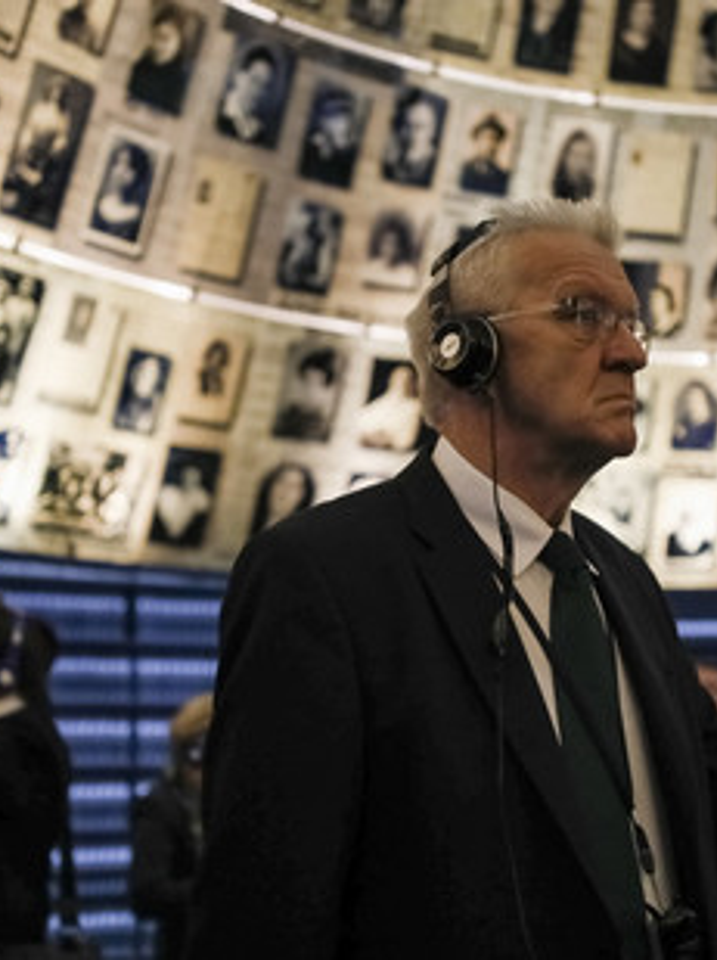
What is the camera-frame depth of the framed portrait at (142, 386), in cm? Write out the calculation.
Opposite edges: (151, 350), (132, 432)
True span parallel to the image plane: about 35.3 cm
Apparent span = sqrt((151 - 132)^2 + (432 - 350)^2) = 84 px
Focal length: about 2300 px
Depth = focal length * true span / apparent span = 2300 * 35.3 / 84 = 966.5 cm
